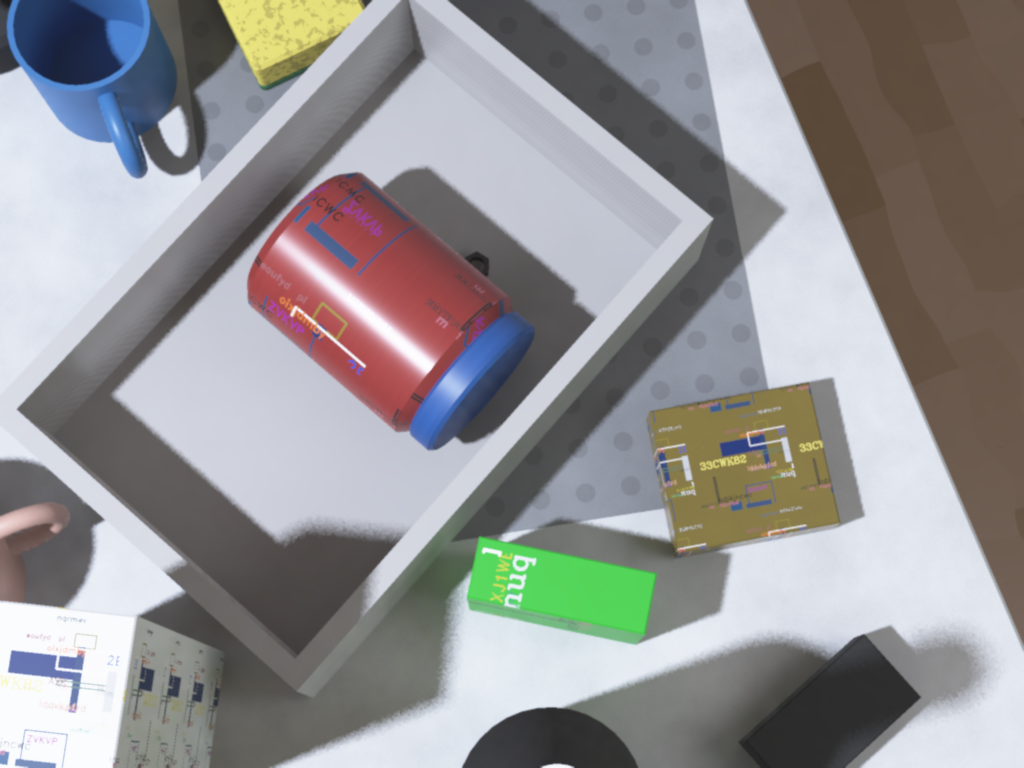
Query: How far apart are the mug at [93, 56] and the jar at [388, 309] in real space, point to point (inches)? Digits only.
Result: 10
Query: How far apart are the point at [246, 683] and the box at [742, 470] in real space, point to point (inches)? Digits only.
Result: 11
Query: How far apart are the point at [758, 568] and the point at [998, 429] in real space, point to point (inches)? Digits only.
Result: 28
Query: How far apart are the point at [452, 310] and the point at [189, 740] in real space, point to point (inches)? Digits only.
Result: 9
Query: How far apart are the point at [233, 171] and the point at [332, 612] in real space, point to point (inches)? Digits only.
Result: 9
